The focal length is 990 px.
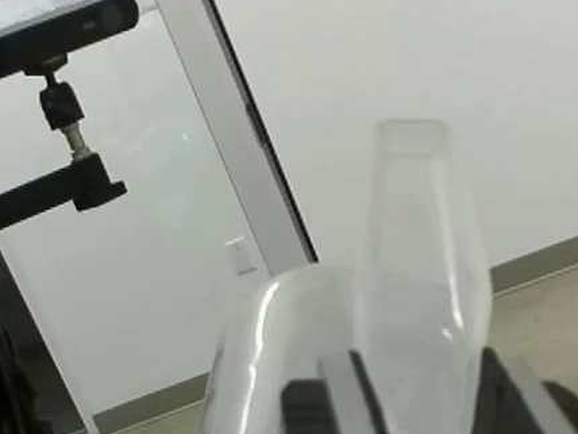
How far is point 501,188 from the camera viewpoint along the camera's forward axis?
3.515 m

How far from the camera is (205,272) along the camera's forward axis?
3.570 m

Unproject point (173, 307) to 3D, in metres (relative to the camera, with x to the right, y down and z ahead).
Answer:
(-0.425, 0.333, 3.601)

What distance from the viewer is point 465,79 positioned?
344.0cm

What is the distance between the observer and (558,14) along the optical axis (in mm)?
3391

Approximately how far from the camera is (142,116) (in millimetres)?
3461

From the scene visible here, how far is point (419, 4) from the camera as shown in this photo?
339.4cm

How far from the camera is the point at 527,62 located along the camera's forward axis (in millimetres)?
3426

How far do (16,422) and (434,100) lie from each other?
7.199ft

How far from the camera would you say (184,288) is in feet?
11.769

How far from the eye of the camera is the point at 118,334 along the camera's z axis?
3.628 meters

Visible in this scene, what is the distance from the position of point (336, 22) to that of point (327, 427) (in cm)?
333.9

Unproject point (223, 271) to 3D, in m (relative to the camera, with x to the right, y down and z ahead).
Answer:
(-0.238, 0.197, 3.568)

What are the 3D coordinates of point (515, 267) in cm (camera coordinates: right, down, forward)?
(79.4, 18.1, 353.9)
